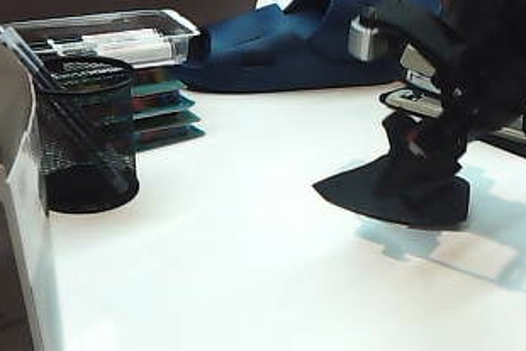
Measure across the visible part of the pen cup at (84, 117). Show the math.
Real span ≈ 12.3 cm
Endpoints: (82, 58), (89, 210)
Span in the image = √((89 − 82)² + (210 − 58)²) = 152 px
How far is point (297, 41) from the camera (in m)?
0.828
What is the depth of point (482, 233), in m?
0.586
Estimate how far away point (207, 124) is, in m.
0.759
